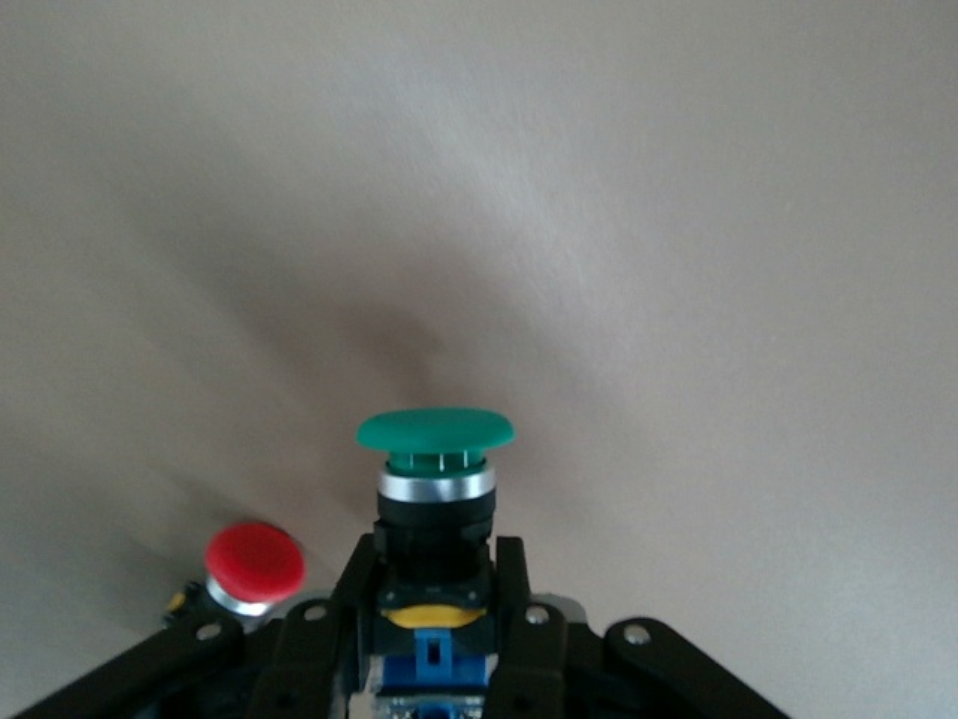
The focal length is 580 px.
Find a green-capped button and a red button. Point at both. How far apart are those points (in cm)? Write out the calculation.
Green-capped button: at (434, 442), depth ≈ 12.9 cm
Red button: at (255, 560), depth ≈ 22.3 cm
Gap in the image plane ≈ 9.7 cm
Depth gap = 22.3 - 12.9 = 9.4 cm
Distance = √(gap in the image plane² + depth gap²) = √(9.7² + 9.4²) = 13.5 cm
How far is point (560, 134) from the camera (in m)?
0.214
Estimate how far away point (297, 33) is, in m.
0.201
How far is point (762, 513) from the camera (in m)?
0.256
